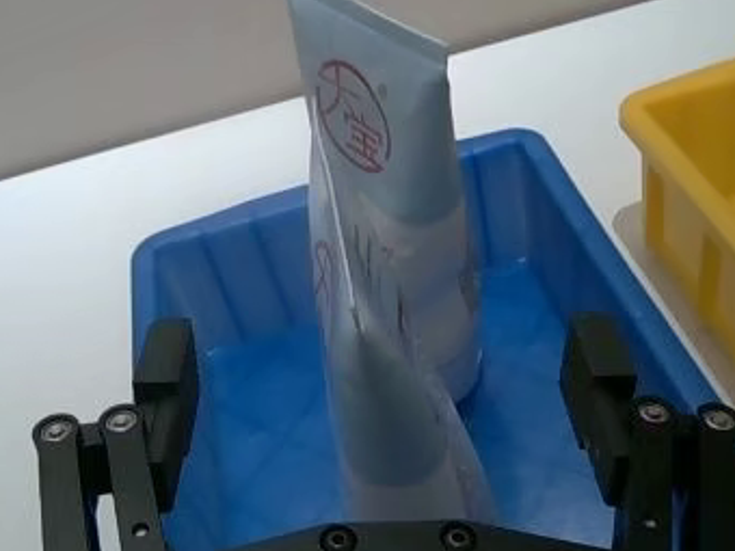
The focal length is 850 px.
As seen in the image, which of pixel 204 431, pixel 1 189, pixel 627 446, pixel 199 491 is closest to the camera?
pixel 627 446

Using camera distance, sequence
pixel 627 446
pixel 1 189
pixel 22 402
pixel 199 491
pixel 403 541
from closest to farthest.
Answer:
pixel 403 541 → pixel 627 446 → pixel 199 491 → pixel 22 402 → pixel 1 189

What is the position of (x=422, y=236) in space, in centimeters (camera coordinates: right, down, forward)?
(1.8, -1.3, 28.0)

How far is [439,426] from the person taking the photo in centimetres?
19.5

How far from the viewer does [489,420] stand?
34.7 centimetres

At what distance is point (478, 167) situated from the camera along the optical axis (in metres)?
0.38

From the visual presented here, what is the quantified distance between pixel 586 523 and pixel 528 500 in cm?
2.2

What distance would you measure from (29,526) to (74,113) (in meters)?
0.25

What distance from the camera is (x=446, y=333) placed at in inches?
12.61

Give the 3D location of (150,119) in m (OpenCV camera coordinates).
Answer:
(-0.134, -0.096, 0.518)

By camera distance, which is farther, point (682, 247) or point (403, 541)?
point (682, 247)

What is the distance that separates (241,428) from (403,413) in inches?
7.64

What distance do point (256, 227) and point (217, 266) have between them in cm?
2.6

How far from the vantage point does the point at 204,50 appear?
0.50 meters

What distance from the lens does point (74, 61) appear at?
0.48m

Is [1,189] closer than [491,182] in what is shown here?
No

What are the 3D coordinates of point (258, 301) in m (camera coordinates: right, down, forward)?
(-0.050, 0.012, 0.394)

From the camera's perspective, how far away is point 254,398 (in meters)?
0.38

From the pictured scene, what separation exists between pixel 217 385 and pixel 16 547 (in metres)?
0.10

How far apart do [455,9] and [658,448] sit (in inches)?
16.82

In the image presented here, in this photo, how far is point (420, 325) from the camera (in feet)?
1.02

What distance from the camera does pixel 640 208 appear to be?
0.43 m

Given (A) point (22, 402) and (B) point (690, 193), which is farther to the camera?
(A) point (22, 402)
